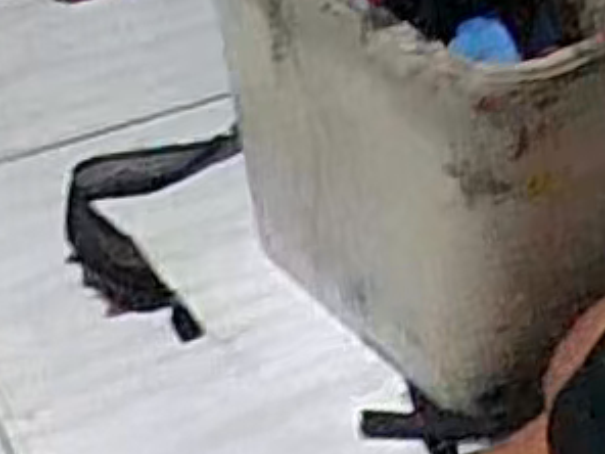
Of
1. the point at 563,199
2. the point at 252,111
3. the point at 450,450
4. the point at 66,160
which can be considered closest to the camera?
the point at 563,199

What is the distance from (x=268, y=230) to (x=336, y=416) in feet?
0.445

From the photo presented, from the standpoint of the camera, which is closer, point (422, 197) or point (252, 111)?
point (422, 197)

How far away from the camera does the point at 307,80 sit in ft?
2.298

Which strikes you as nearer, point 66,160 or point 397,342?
point 397,342

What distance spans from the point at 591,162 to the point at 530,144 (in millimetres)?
41

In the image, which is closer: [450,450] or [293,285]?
[450,450]

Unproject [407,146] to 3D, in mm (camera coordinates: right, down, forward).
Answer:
(50, -38, 645)

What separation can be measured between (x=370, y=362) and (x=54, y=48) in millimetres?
394

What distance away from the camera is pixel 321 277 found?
78.8 cm

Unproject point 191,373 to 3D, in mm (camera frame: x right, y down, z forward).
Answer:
(-62, 81, 770)

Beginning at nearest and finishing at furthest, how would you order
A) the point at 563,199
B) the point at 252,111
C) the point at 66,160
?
the point at 563,199
the point at 252,111
the point at 66,160

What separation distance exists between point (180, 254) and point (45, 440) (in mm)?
157

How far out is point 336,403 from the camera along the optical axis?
0.743 meters

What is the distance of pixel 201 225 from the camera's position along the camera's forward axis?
0.868 meters

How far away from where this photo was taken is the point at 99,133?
0.935m

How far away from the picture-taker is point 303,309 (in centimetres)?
80.2

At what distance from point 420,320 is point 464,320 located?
0.122ft

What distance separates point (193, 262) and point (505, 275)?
24.9 centimetres

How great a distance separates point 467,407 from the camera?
28.28 inches

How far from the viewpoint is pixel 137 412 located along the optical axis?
2.452 ft

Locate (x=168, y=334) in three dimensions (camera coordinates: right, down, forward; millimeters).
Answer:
(-76, 61, 788)

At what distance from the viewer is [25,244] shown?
84.5 centimetres
